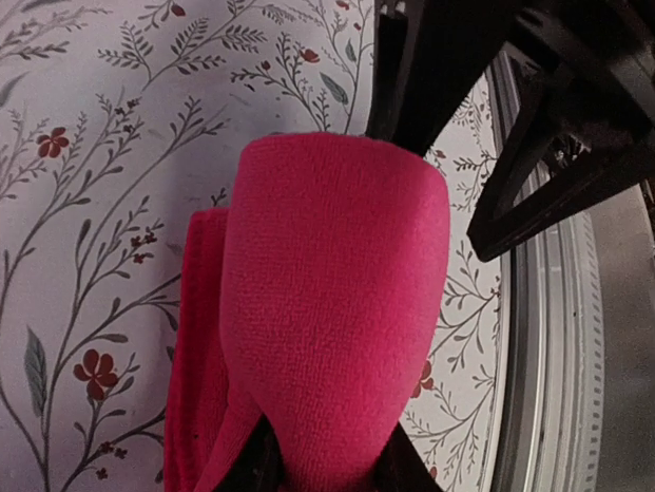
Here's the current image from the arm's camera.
nearer the camera, pixel <192, 455> or pixel <131, 8> ... pixel <192, 455>
pixel <267, 392> camera range ... 7.4 cm
pixel <413, 343> depth from viewpoint ... 7.8 cm
deeper of pixel <312, 302> and pixel <146, 62> ... pixel <146, 62>
